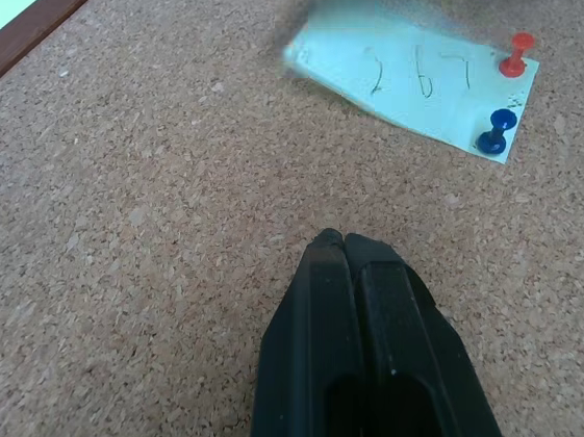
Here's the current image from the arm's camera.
est. distance the surface at <282, 149> to the surface at <461, 55>	3 inches.
sensor-to-surface at <391, 129> distance	5 inches.
the surface at <112, 423> z-depth	4 inches.
the surface at <140, 34> camera depth	6 inches.
